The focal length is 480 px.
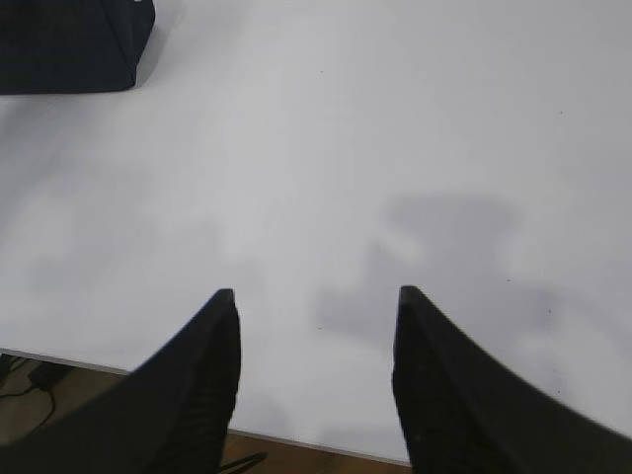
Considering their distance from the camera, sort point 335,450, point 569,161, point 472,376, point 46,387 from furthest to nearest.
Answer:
point 46,387 → point 569,161 → point 335,450 → point 472,376

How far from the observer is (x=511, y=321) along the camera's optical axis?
1.152 feet

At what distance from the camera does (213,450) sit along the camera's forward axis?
0.096 metres

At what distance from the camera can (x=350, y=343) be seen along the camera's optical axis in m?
0.350

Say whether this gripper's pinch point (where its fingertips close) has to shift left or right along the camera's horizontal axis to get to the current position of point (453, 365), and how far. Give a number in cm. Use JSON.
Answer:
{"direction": "right", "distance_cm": 2.4}

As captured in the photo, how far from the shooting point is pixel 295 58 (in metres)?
0.525

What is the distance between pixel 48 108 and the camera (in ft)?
1.641

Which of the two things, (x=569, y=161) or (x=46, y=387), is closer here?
(x=569, y=161)

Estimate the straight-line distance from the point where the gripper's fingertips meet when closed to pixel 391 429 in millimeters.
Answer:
231

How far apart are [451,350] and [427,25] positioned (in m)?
0.525

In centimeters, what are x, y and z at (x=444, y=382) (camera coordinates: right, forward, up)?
(2.1, 8.0, -2.7)

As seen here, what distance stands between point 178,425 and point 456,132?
0.426 m

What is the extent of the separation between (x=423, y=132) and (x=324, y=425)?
273 millimetres

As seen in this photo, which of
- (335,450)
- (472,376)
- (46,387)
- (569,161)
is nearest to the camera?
(472,376)

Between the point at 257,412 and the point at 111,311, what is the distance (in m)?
0.140

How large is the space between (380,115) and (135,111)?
24.6 cm

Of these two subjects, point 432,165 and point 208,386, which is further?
point 432,165

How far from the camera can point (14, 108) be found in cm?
50.2

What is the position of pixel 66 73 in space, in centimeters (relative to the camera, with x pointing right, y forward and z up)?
(-25.1, 48.7, 14.5)

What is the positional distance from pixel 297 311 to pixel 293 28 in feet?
1.131

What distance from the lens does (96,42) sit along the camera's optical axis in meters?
0.460

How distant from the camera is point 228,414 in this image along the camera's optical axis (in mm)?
109

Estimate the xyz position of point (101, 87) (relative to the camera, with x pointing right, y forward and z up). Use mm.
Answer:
(-224, 503, 136)

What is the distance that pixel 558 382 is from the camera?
0.327 m

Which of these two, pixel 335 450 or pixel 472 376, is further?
pixel 335 450

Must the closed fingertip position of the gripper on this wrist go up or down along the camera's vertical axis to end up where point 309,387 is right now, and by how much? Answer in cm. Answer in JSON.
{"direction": "down", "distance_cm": 9.0}

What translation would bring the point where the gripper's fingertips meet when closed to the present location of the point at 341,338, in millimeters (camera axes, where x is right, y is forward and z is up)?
(18, 231, -61)
